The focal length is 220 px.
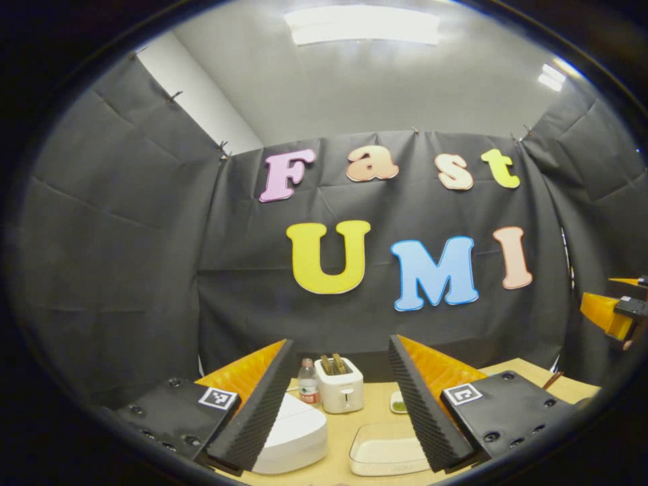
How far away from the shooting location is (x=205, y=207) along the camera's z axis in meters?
1.162

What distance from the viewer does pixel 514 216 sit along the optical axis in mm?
698

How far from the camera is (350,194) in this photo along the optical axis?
97.5 cm

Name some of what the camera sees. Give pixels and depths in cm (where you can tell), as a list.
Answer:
- water bottle (308, 382)
- white toaster (339, 390): 50.0 cm
- white rice cooker (292, 439)

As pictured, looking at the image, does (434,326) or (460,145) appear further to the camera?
(460,145)

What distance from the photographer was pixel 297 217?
0.998 metres

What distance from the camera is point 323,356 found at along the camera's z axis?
68.9cm

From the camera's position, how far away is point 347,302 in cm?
82.7

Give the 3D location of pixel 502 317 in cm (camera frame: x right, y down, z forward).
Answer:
(69.1, 33.5, 58.0)

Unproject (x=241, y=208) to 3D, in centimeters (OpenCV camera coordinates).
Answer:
(-45.3, -21.1, 111.3)

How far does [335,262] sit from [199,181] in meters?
0.976

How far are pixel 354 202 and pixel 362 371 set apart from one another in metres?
0.840

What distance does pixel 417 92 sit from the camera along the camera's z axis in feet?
5.363

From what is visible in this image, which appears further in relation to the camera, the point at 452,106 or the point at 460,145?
the point at 452,106

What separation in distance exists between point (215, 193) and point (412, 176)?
1157mm

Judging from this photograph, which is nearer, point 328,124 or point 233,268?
point 233,268

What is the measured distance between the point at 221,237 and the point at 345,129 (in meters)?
2.364

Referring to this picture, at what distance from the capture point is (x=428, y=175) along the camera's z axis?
91.6 cm
